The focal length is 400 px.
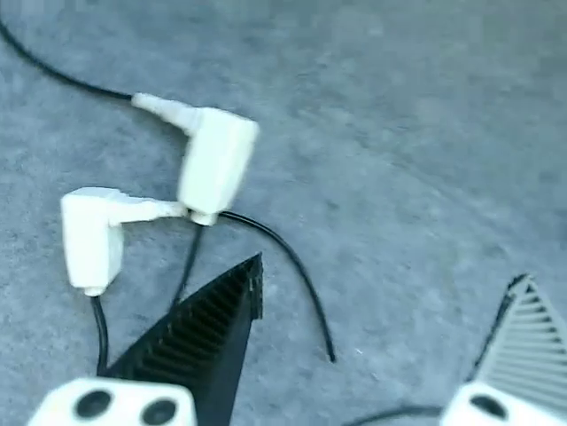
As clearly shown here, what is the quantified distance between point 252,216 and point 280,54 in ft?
0.27

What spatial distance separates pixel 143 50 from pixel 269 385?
0.643 ft

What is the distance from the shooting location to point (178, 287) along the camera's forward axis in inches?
8.95

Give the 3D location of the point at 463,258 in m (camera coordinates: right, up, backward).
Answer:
(0.095, -0.023, -0.212)

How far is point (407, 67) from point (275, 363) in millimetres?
174

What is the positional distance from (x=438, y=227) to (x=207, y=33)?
0.503 ft

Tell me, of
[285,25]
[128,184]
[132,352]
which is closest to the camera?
[132,352]

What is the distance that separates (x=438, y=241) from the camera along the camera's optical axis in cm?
21.1

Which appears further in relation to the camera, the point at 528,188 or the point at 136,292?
the point at 136,292

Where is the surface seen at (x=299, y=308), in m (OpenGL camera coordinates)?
(0.008, -0.053, -0.225)

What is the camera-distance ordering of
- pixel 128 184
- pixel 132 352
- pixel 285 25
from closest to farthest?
pixel 132 352
pixel 285 25
pixel 128 184

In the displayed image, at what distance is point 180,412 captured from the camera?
0.233ft

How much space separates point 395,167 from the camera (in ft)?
0.67

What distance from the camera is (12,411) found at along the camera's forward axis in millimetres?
251

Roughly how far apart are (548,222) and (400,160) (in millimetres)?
82

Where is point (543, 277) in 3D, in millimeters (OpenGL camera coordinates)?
(136, -33, -211)

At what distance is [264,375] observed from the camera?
9.23 inches

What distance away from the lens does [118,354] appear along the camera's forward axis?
240 millimetres

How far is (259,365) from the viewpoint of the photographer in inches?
9.19

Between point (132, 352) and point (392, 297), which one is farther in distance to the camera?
point (392, 297)

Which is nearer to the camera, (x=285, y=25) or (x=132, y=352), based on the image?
(x=132, y=352)

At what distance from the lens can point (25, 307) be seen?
0.24m

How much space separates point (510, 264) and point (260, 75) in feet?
0.53
